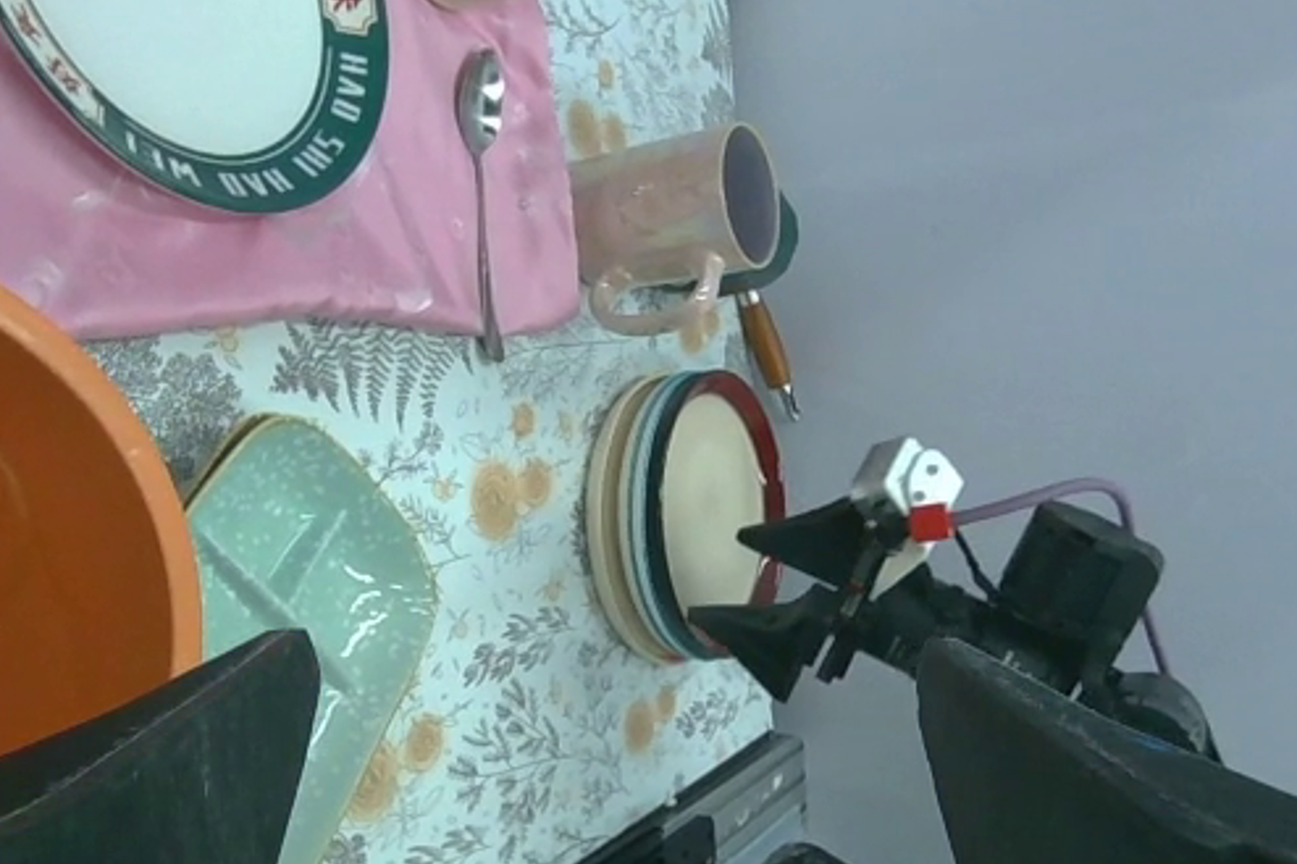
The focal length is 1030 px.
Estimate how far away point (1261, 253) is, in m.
0.73
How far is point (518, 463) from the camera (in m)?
0.61
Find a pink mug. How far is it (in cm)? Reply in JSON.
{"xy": [676, 211], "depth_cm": 60.0}
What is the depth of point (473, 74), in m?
0.56
